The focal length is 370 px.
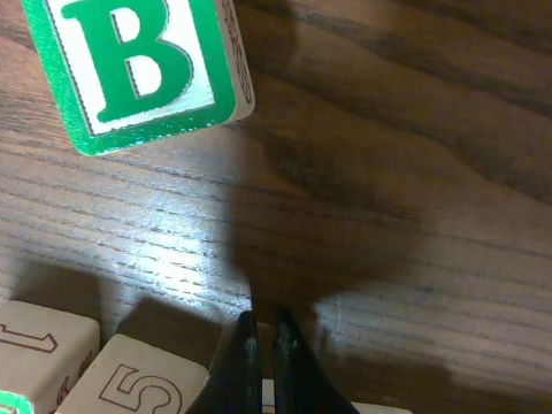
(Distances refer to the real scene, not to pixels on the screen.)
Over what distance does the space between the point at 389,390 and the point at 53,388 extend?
0.089 meters

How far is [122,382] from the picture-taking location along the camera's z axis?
0.313ft

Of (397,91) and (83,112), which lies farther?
(397,91)

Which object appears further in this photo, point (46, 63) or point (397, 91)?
point (397, 91)

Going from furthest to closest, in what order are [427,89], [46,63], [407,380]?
1. [407,380]
2. [427,89]
3. [46,63]

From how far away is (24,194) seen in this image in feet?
0.319

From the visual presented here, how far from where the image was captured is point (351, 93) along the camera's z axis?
87 mm

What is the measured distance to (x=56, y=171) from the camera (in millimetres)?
95

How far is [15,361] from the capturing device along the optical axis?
86 millimetres

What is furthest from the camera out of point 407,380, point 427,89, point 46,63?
point 407,380

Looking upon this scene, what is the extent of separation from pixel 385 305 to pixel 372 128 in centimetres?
4.7

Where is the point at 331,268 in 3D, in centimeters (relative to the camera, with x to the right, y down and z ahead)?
(1.4, 1.6, 9.8)

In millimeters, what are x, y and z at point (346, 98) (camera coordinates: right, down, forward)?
(16, -25, 87)

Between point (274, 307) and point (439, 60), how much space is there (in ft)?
0.238

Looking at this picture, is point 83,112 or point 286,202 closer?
point 83,112

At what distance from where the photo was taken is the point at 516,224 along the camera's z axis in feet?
0.305

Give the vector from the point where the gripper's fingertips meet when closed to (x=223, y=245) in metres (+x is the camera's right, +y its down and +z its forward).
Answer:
(-0.008, -0.024, 0.004)

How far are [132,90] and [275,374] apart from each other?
0.251ft

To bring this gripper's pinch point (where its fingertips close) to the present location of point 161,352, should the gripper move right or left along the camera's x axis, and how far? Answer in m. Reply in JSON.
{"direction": "left", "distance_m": 0.028}

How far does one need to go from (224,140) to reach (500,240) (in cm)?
7.2

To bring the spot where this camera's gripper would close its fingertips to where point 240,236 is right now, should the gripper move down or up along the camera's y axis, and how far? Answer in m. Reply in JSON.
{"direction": "up", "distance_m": 0.027}

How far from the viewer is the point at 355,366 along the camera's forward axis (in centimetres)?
10.6

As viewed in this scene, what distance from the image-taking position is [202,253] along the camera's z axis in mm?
99

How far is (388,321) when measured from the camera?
0.102m

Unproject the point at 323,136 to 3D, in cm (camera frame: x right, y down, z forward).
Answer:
(1.1, -1.7, 8.9)

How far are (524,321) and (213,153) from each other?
0.091 meters

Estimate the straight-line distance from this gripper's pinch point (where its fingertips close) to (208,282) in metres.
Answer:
0.020
